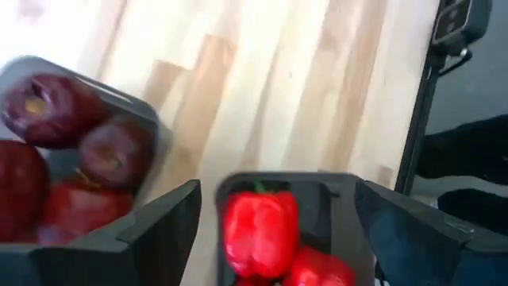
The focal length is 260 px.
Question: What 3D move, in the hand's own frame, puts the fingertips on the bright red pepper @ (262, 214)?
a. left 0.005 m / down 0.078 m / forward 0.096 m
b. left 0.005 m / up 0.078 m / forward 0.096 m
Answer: a.

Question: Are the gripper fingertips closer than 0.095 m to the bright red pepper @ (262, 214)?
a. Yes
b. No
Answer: b.

